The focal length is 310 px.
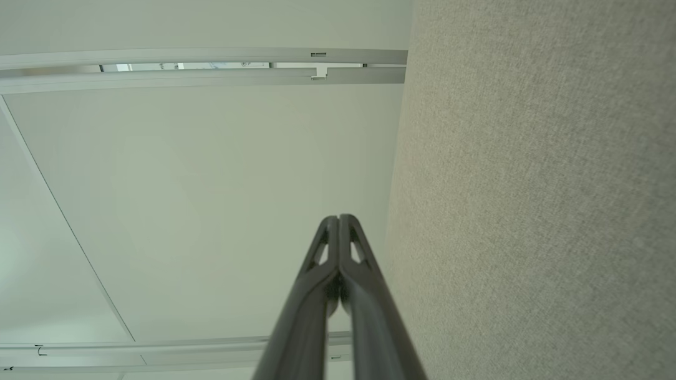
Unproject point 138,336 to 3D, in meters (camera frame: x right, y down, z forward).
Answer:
(-0.747, 0.549, 1.096)

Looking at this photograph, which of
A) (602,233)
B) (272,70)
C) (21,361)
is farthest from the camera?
(21,361)

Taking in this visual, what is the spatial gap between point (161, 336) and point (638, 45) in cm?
138.7

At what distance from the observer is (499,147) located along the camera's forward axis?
214 mm

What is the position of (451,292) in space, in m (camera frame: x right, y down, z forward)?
(0.108, 0.098, 0.293)

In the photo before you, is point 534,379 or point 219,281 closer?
point 534,379

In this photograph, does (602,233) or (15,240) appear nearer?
(602,233)

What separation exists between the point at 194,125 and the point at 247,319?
2.370 ft

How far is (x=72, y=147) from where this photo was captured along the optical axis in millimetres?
757

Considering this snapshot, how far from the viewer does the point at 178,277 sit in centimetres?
98.1

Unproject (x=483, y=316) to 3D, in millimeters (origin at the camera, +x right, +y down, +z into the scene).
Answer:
(116, 101, 243)

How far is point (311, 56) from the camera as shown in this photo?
2.366 ft

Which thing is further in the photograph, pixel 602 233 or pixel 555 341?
pixel 555 341

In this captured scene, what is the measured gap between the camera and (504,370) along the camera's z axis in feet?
0.726

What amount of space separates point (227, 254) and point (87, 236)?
0.411m

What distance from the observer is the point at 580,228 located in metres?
0.157

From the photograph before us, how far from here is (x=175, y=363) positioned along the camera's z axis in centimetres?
111.9

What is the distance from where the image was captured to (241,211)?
0.898 meters

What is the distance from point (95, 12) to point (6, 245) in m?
0.745

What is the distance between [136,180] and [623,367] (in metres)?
0.972

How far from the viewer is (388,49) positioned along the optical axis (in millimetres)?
726

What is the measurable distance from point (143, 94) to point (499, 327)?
2.751 ft

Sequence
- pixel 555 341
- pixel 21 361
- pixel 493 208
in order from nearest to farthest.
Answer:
pixel 555 341, pixel 493 208, pixel 21 361
